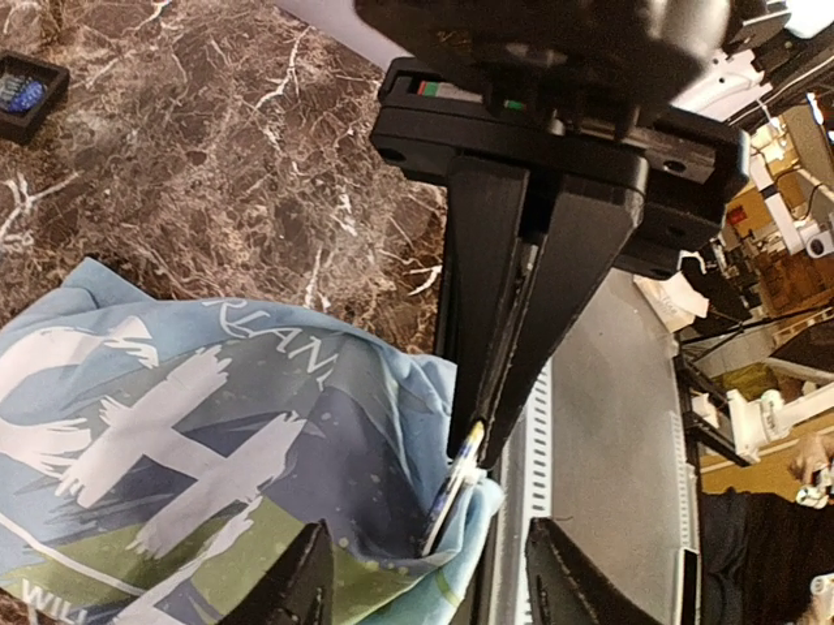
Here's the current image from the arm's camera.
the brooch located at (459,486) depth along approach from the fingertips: 1.4 centimeters
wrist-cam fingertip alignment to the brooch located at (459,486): right 1.0 centimeters, then up 0.6 centimeters
